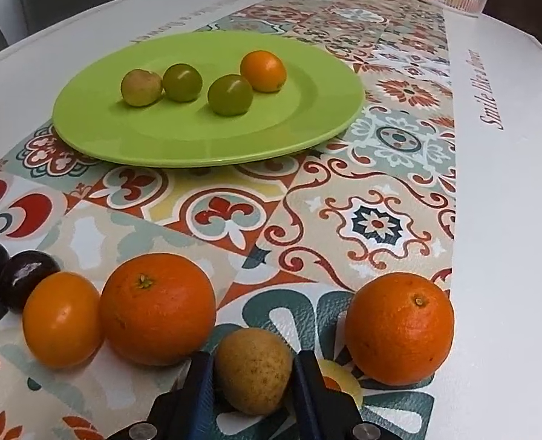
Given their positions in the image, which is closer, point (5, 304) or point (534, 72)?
point (5, 304)

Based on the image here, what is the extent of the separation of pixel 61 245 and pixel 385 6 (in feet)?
2.216

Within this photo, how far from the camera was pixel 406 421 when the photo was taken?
0.113 metres

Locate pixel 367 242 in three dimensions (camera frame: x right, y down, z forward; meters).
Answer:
(0.046, 0.010, 0.172)

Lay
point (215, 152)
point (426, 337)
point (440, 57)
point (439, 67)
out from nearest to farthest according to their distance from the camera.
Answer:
1. point (426, 337)
2. point (215, 152)
3. point (439, 67)
4. point (440, 57)

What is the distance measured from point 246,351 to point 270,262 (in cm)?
5.6

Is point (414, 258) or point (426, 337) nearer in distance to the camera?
point (426, 337)

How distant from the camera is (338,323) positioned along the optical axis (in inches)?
5.55

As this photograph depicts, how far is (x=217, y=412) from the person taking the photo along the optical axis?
113mm

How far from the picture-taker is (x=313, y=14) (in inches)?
18.77

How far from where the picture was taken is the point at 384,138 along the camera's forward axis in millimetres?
238

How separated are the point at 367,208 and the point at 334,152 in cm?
5.0

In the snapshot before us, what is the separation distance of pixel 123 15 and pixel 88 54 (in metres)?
0.181

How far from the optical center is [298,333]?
0.449ft

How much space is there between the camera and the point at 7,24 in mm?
739

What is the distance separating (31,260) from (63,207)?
2.32 inches

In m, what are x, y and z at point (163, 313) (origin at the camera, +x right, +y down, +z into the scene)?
(-0.033, 0.028, 0.108)

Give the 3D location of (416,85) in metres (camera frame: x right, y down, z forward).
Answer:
(0.136, -0.129, 0.317)

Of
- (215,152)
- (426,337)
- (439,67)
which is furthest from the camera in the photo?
(439,67)

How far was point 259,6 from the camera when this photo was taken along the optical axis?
1.637 feet

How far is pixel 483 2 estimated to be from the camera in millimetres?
703

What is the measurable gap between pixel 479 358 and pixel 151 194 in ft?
0.574

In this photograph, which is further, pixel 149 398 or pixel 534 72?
pixel 534 72
